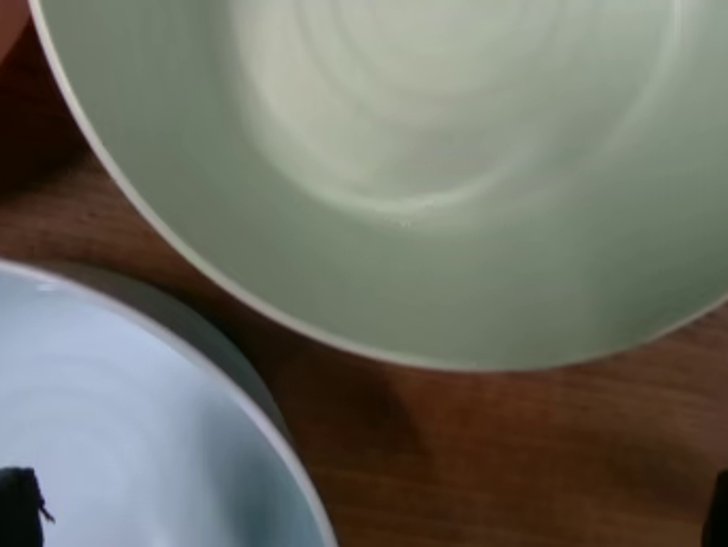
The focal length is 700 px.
What's the spatial distance between the surface at (133,353) and the surface at (513,285)?
A. 79 mm
B. 200 mm
C. 126 mm
Answer: A
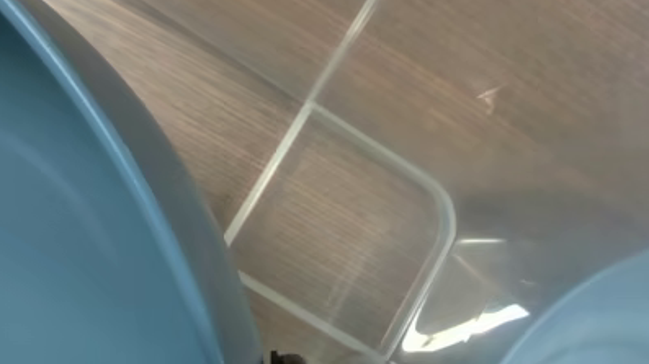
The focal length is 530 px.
What's the spatial distance between the surface at (352,30) and the surface at (241,275)?
A. 215 mm
B. 105 mm
Answer: B
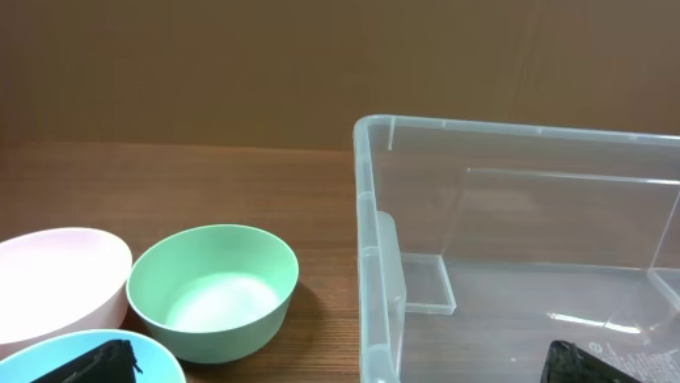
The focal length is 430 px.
What's the spatial distance between the surface at (358,181) and the surface at (609,147)?
A. 377 mm
B. 147 mm
C. 236 mm
Answer: C
